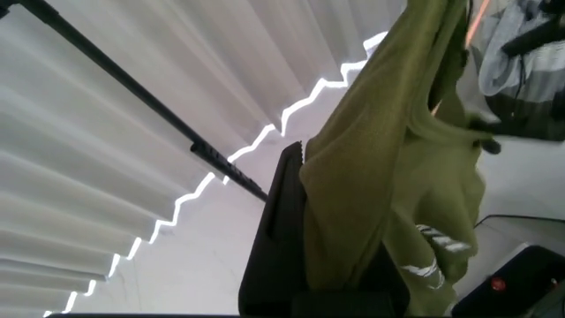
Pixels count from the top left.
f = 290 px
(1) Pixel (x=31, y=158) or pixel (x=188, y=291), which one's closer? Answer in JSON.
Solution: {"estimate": "pixel (x=31, y=158)"}
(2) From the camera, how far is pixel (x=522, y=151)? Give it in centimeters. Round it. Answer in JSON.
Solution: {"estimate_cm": 100}
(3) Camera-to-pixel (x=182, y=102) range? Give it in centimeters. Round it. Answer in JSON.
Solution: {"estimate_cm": 130}
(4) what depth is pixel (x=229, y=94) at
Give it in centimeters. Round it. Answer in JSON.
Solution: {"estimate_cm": 138}
